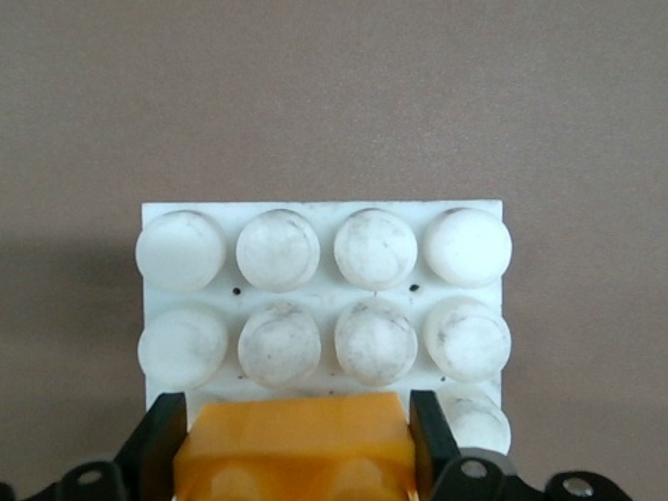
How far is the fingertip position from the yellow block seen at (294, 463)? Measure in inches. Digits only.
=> 1.0
